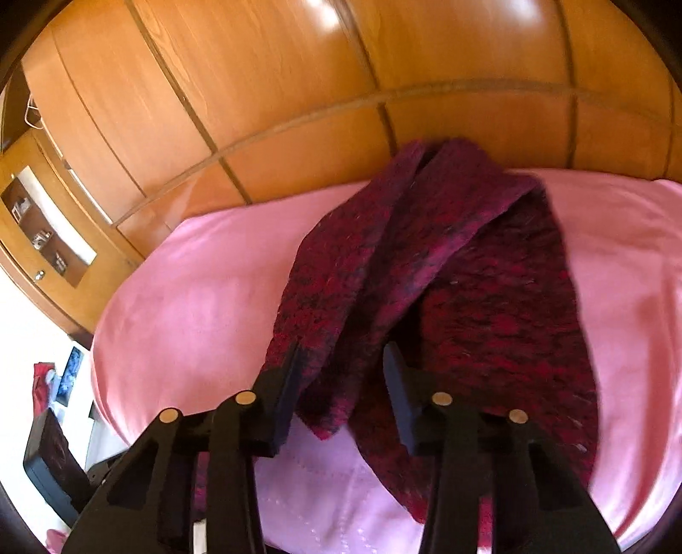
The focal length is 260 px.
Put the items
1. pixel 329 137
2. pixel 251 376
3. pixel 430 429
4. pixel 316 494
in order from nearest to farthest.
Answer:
pixel 430 429 < pixel 316 494 < pixel 251 376 < pixel 329 137

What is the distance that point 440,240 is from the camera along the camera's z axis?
0.615ft

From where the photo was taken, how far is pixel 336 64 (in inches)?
11.40

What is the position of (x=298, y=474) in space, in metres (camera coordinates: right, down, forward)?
(-0.035, 0.163, 0.186)

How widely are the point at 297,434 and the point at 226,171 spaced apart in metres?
0.50

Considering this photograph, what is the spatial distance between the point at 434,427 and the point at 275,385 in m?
0.05

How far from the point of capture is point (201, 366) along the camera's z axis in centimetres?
30.9

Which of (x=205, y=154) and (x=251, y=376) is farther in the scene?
(x=205, y=154)

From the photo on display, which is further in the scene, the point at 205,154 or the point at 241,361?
the point at 205,154

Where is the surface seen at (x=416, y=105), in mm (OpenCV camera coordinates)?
(122, -284, 329)

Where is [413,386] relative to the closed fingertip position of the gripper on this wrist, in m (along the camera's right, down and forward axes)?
(0.024, -0.002, -0.046)

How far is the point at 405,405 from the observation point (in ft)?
0.26

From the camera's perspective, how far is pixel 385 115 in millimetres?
354

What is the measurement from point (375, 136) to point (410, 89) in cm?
10.5

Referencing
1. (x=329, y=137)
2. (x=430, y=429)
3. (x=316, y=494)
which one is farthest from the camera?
(x=329, y=137)

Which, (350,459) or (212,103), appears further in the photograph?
(212,103)

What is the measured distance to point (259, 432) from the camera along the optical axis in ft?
0.21

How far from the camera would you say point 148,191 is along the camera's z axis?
542 millimetres

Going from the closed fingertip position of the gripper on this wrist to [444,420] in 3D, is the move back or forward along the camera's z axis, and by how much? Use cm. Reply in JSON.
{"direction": "back", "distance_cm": 6.4}

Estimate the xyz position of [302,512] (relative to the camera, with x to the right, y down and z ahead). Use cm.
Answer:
(-3.1, 19.2, 16.2)

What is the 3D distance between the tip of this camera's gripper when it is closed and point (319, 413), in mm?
73

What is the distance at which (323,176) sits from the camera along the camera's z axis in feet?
1.55

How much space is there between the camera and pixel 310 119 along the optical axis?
0.38m

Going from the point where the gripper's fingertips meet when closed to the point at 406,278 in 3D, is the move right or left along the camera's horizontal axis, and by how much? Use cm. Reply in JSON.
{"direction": "right", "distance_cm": 4.9}

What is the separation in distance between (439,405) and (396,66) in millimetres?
415

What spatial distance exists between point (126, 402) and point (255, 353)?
0.890ft

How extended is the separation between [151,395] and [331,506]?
11.90 inches
